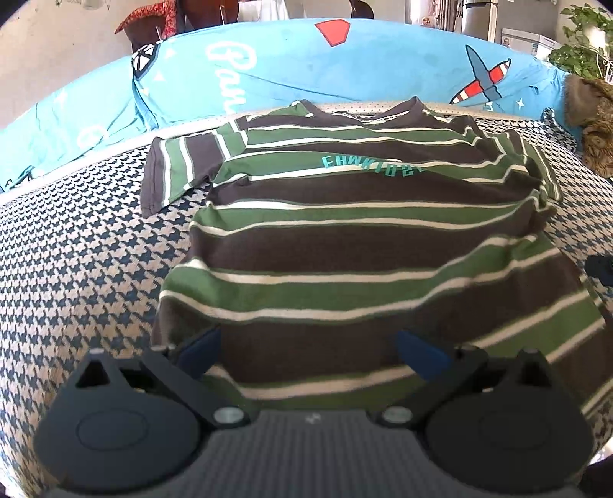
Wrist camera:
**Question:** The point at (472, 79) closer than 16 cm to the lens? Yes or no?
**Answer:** No

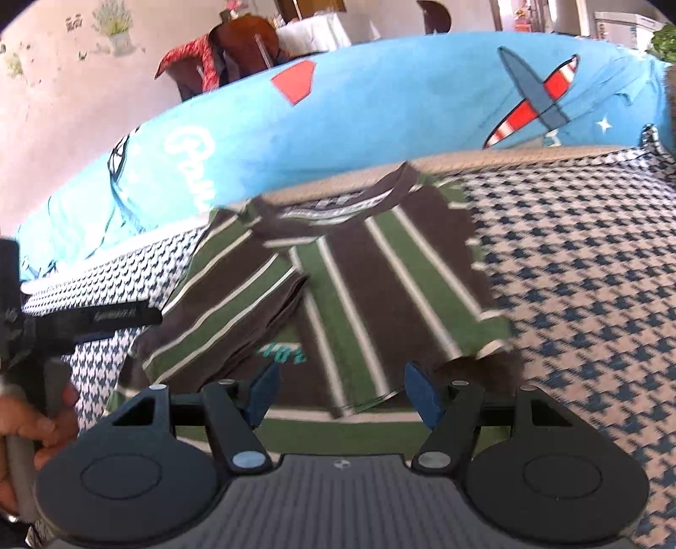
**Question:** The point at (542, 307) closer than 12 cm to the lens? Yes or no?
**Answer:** No

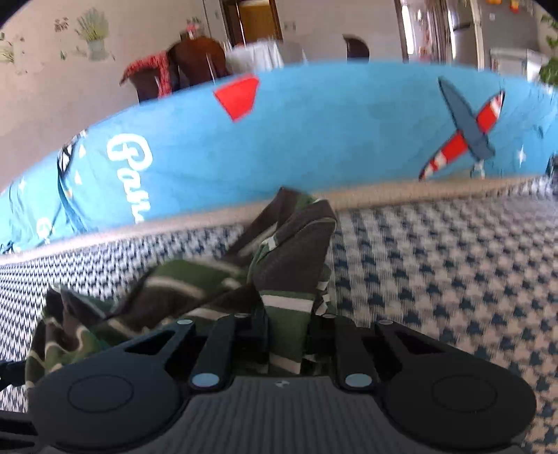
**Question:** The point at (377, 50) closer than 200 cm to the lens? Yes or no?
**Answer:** No

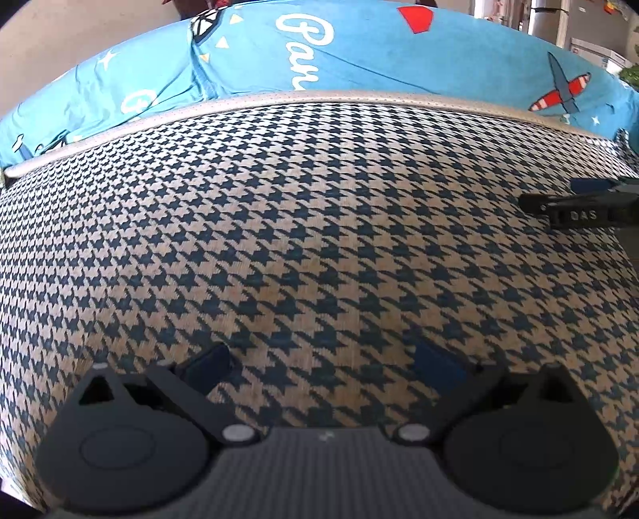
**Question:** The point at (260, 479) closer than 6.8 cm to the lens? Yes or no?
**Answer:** Yes

